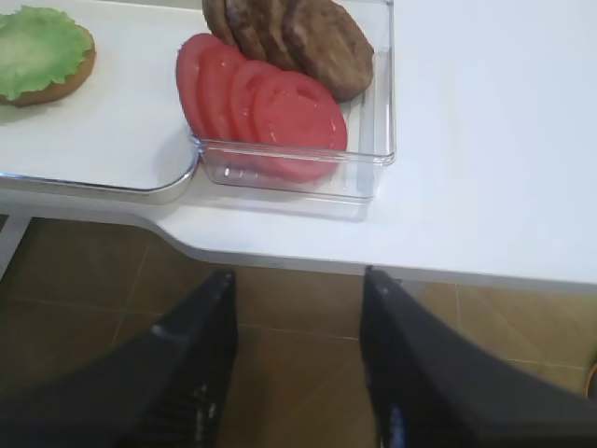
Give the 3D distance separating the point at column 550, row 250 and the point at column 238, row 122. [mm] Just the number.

227

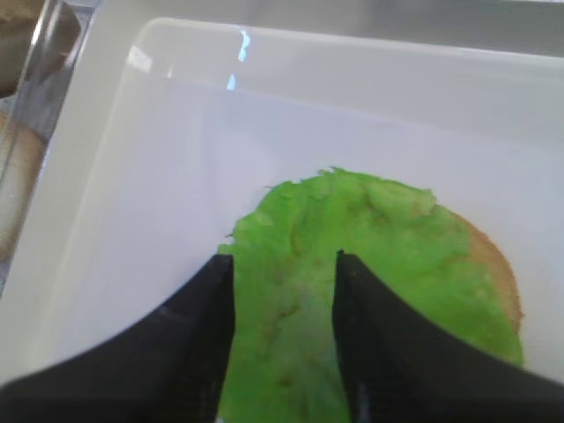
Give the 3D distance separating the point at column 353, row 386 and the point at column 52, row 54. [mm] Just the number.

229

